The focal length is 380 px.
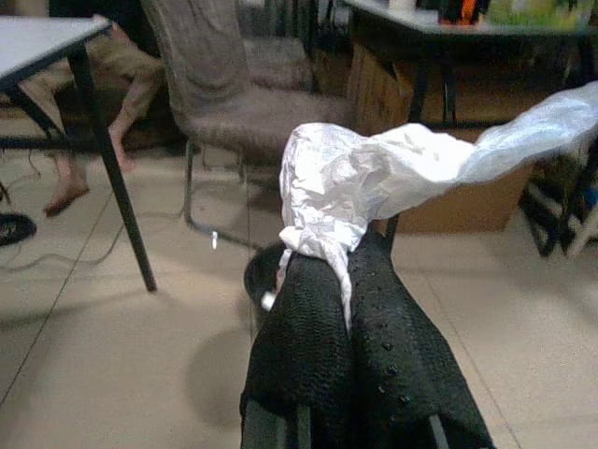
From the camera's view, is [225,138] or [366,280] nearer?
[366,280]

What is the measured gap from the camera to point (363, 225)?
0.277ft

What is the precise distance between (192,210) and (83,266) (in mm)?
393

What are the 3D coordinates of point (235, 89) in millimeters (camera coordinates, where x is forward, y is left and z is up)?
(1182, 212, 419)

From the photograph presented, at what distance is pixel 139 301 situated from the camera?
3.351 feet

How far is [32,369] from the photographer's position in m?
0.87

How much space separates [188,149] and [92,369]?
0.62 meters

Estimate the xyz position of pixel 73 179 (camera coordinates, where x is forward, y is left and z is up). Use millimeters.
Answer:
(1359, 830, 162)

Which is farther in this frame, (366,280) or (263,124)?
(263,124)

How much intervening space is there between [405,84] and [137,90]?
1002 mm

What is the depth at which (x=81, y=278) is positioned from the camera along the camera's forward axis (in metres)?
1.07

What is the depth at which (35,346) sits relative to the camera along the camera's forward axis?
35.73 inches

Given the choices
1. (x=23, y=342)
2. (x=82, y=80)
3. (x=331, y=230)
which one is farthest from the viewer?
(x=23, y=342)

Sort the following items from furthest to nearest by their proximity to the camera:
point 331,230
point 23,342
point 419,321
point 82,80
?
point 23,342 → point 82,80 → point 331,230 → point 419,321

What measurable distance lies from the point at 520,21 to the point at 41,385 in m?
1.30

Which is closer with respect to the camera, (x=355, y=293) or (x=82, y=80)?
(x=355, y=293)

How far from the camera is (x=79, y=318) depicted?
0.97 meters

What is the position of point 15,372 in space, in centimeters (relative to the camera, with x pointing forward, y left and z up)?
(86.2, 66.0, -33.9)

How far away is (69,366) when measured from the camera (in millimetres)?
877

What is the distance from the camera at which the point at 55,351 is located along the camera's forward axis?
0.90 metres

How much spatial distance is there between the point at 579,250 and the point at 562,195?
183 mm

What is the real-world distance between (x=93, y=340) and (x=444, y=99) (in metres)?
1.04

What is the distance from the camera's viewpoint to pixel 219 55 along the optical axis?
110.8 cm
